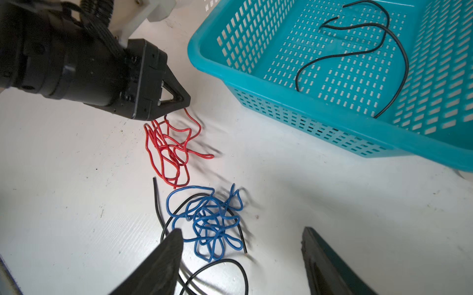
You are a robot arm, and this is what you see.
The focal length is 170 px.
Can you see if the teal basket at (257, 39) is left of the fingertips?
No
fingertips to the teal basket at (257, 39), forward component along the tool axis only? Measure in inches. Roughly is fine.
9 in
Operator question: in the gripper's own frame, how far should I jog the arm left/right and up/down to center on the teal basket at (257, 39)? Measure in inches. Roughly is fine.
1 in to the right and 4 in up
